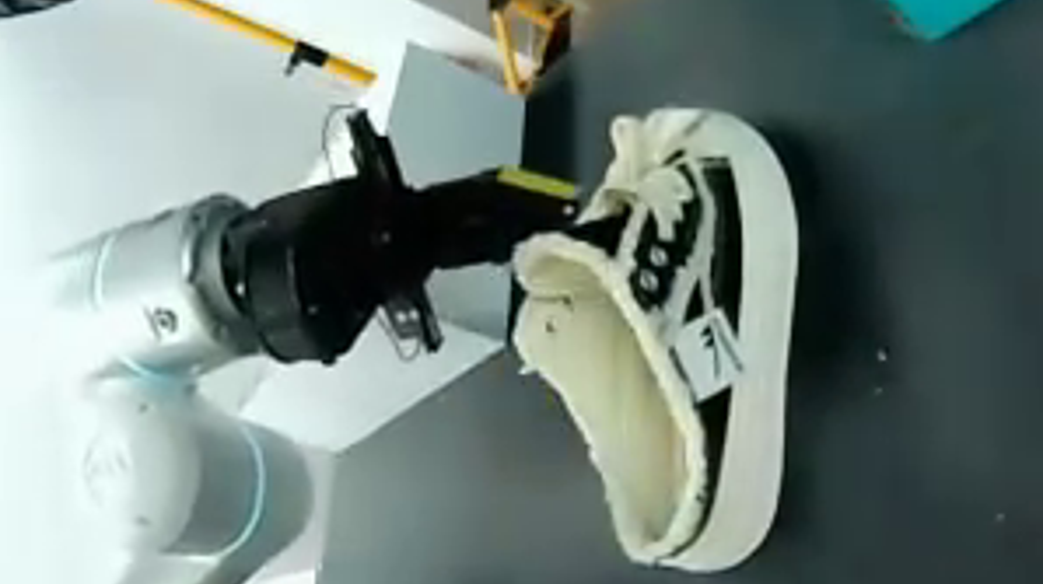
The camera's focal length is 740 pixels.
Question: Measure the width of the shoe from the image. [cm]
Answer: 14.2 cm

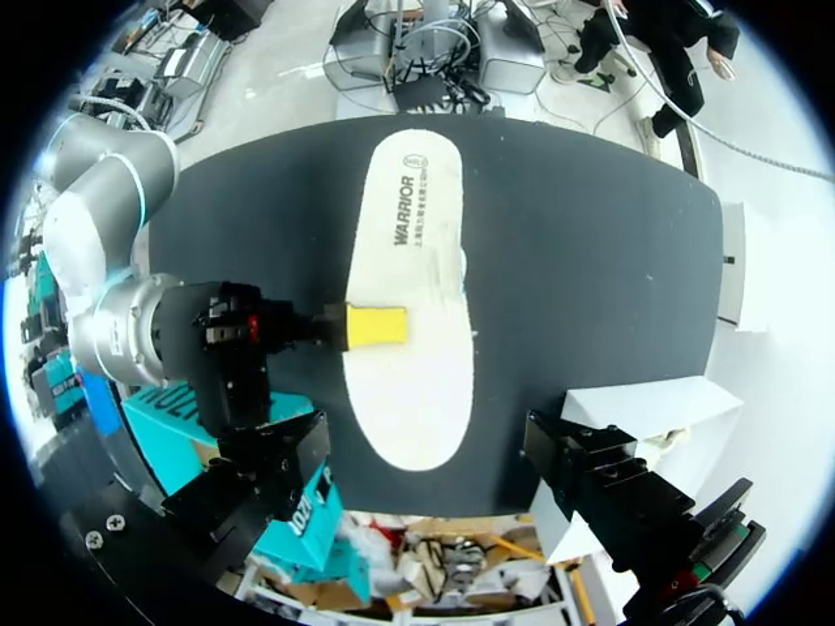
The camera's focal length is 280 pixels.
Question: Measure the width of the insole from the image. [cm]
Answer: 7.6 cm

